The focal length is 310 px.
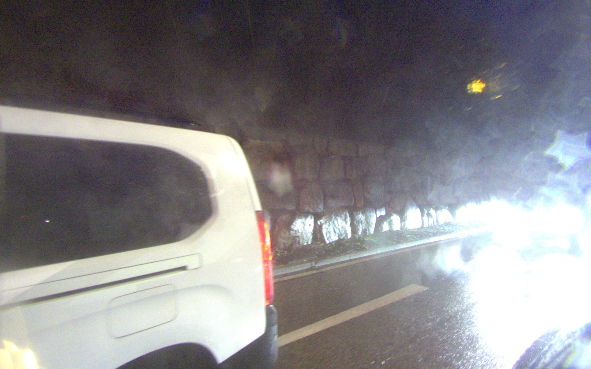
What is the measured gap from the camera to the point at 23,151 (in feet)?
3.92

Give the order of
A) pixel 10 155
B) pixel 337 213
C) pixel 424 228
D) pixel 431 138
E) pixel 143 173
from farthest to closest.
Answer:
pixel 431 138 > pixel 424 228 > pixel 337 213 > pixel 143 173 > pixel 10 155

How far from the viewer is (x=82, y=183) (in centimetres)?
130

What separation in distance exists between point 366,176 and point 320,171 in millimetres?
1746

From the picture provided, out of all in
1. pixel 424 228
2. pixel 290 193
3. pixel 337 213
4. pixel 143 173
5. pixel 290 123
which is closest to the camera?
pixel 143 173

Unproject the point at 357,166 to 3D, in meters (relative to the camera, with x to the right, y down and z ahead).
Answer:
(1.68, -0.48, 8.45)

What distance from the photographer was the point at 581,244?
807 centimetres

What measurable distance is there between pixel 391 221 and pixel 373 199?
37.7 inches

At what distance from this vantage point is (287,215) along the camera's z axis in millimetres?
6753

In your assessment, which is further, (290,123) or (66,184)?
(290,123)

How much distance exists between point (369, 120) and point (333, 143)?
11092mm

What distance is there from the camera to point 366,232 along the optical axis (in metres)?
8.35

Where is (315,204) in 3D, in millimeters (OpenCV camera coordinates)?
(480, 449, 7337)

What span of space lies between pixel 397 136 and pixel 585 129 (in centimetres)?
3452

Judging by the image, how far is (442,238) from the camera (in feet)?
28.9

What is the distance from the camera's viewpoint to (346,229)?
25.8 ft

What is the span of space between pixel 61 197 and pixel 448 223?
38.5 feet

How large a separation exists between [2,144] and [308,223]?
6098 mm

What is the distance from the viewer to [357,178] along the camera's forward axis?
858 centimetres

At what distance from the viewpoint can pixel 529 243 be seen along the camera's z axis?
816 centimetres

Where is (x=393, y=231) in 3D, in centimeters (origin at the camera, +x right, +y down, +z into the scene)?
(278, 127, 887)

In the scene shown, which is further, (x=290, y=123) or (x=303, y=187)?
(x=290, y=123)

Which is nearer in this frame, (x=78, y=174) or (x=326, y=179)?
(x=78, y=174)
